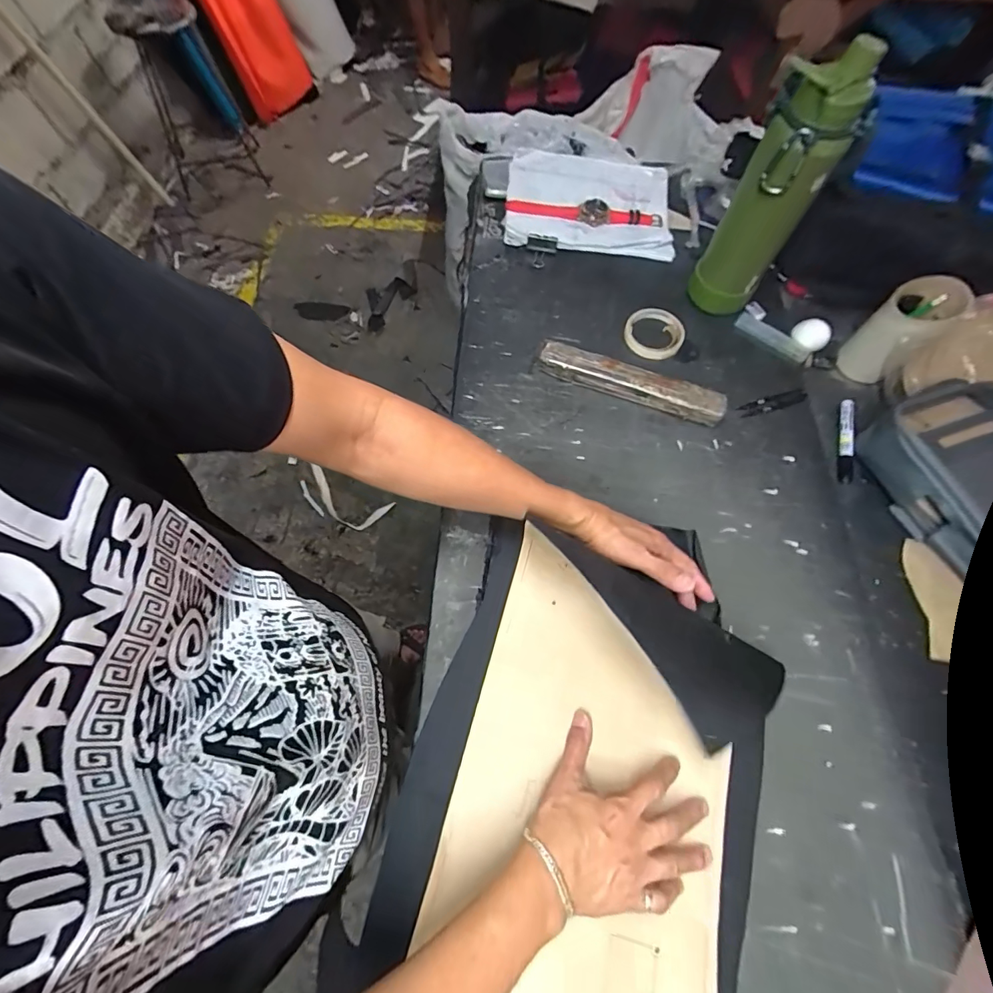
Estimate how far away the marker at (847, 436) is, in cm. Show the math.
Edges: (846, 399), (846, 483)
Real span across the view ≈ 11.7 cm
Span in pixels = 483 - 399 = 84 px
Focal length ≈ 450 px
Distance = focal length · real span / span in pixels = 450 · 11.7 / 84 = 62.7 cm
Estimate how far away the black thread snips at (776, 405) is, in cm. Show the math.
Edges: (738, 412), (807, 395)
Real span across the view ≈ 10.0 cm
Span in pixels = √((807 - 738)² + (412 - 395)²) = 71 px
Distance = focal length · real span / span in pixels = 450 · 10.0 / 71 = 63.4 cm
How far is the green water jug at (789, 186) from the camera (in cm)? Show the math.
Edges: (862, 34), (735, 313)
Real span across the view ≈ 39.7 cm
Span in pixels = √((862 - 735)² + (313 - 34)²) = 307 px
Distance = focal length · real span / span in pixels = 450 · 39.7 / 307 = 58.2 cm
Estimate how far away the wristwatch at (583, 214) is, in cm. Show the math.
Edges: (510, 212), (647, 213)
Real span across the view ≈ 23.5 cm
Span in pixels = √((647 - 510)² + (213 - 212)²) = 137 px
Distance = focal length · real span / span in pixels = 450 · 23.5 / 137 = 77.2 cm
